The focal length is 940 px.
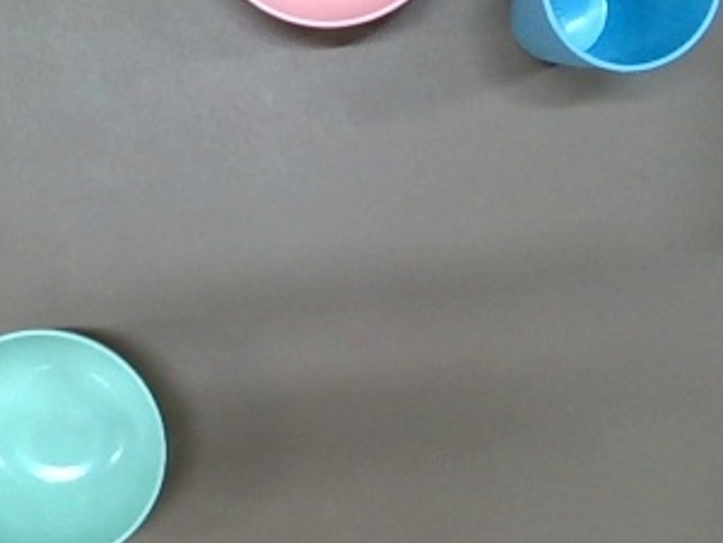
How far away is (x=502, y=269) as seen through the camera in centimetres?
56.5

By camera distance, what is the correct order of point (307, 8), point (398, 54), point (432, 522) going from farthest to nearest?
point (432, 522) > point (398, 54) > point (307, 8)

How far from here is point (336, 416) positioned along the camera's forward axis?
22.26 inches

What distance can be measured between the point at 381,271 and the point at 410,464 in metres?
0.118

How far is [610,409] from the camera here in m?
0.582

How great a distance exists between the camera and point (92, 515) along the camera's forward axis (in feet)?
1.740

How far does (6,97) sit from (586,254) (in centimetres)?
35.2

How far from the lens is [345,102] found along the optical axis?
54.2cm

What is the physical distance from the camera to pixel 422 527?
0.579 m

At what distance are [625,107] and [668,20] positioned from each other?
84 millimetres

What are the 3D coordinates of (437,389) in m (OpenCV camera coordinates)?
(0.043, 0.070, 0.570)

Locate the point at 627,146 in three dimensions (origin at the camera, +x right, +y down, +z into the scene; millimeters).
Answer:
(152, -73, 564)

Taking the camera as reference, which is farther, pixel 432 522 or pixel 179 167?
pixel 432 522

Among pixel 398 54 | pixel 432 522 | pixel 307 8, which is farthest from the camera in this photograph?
pixel 432 522

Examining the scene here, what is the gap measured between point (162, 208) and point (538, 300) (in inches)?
8.96

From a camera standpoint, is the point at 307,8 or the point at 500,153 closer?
the point at 307,8

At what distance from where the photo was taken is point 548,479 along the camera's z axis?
584 mm

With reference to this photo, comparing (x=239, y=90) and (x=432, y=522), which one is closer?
(x=239, y=90)

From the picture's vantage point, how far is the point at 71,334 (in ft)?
1.687

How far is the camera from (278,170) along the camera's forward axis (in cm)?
54.3

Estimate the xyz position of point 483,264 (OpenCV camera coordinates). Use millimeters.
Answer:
(69, -5, 563)

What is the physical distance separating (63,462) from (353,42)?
0.301 meters

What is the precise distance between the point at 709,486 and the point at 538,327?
0.143 meters
